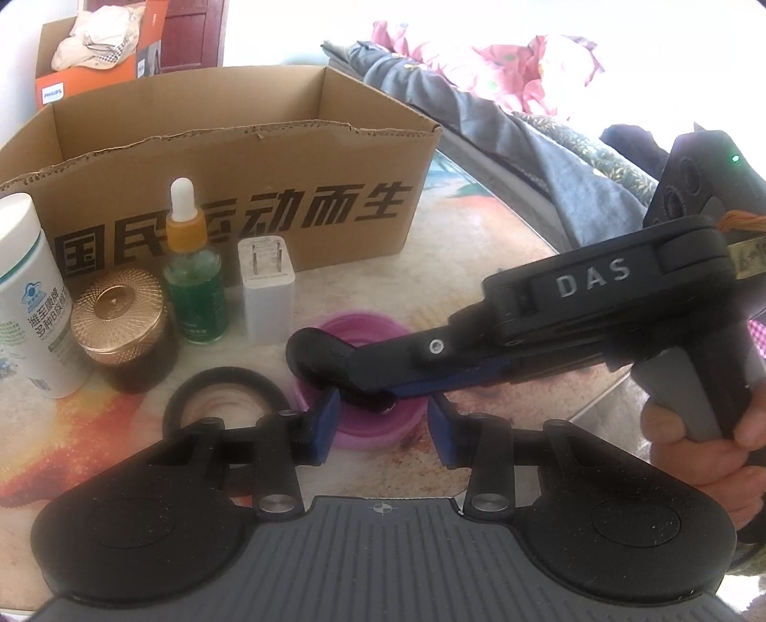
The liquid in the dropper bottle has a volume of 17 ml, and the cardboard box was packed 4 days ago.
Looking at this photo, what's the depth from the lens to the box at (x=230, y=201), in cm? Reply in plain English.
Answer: The distance from the camera to the box at (x=230, y=201) comes out to 16.7 centimeters.
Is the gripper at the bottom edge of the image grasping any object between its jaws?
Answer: No, the jaws of the gripper are open with nothing held between them.
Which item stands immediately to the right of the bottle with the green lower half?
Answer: A white charger with its prongs facing up stands immediately to its right.
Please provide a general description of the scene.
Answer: A patterned tabletop holds an open cardboard box with Chinese lettering, and in front of it stand several small items, including a white bottle, a jar with a gold lid, a dropper bottle and a charger. A hand on the right holds a black device marked DAS over a round pink item, while a dark gripper occupies the bottom of the view. Fabrics and an orange box are visible in the background.
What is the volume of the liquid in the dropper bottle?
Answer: 17 ml
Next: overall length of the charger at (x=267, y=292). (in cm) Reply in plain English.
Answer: Physically, the charger at (x=267, y=292) is about 5.9 centimeters in length.
